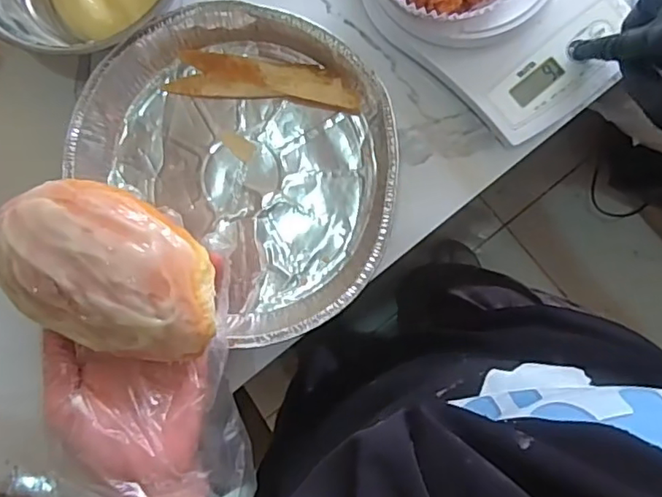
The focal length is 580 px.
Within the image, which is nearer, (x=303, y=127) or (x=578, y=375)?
(x=578, y=375)

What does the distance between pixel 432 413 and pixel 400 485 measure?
3.0 centimetres

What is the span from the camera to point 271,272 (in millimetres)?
411

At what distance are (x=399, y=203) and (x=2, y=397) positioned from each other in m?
0.340

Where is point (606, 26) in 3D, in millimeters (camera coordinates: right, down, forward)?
(182, -147, 373)

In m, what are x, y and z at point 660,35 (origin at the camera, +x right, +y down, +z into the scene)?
(0.174, -0.113, 0.300)

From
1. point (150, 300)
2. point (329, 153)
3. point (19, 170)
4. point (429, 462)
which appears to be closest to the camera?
point (429, 462)

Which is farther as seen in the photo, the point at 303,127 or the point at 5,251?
the point at 303,127

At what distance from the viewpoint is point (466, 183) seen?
40.5 cm

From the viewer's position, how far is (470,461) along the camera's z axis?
0.175 meters

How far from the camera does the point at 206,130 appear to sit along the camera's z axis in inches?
16.32

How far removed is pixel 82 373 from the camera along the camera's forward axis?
334 mm

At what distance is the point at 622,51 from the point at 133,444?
353 mm

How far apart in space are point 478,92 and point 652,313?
1.077 m

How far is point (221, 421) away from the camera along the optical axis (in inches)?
13.38

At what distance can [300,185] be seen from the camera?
16.26 inches

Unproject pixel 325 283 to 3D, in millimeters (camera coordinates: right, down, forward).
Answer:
(-4, 23, 403)

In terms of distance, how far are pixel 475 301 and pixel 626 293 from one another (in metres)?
0.856

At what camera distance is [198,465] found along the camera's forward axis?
1.138 feet

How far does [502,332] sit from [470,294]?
16.8 centimetres

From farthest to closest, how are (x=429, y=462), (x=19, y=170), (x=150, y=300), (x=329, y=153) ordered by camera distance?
(x=19, y=170), (x=329, y=153), (x=150, y=300), (x=429, y=462)

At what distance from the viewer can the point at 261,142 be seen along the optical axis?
16.17 inches
